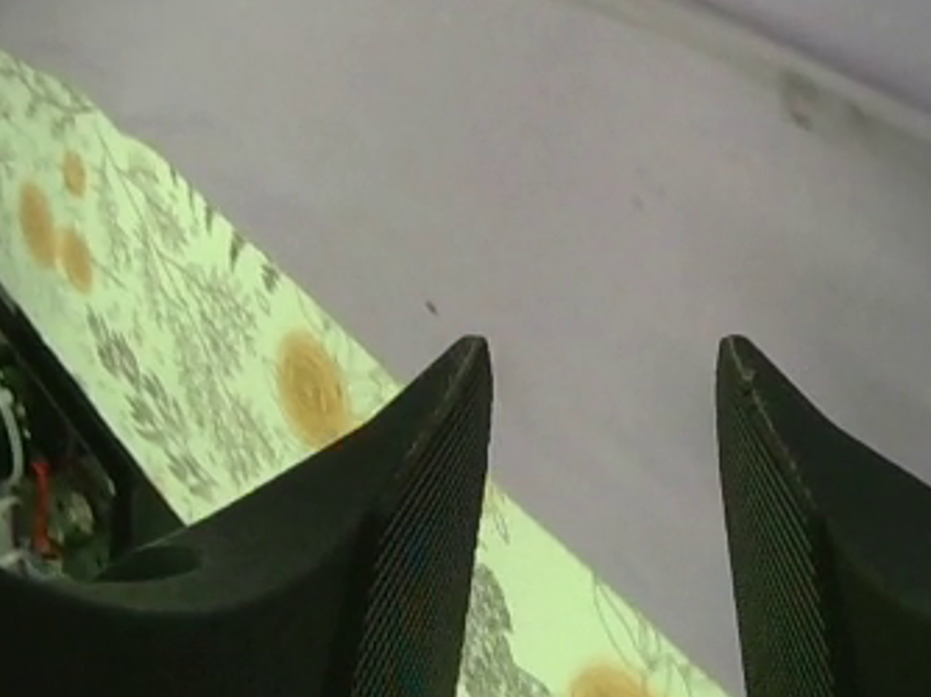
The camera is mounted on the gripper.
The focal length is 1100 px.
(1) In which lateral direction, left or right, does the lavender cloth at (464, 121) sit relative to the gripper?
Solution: left
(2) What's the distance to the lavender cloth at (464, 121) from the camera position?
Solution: ~27.7 centimetres
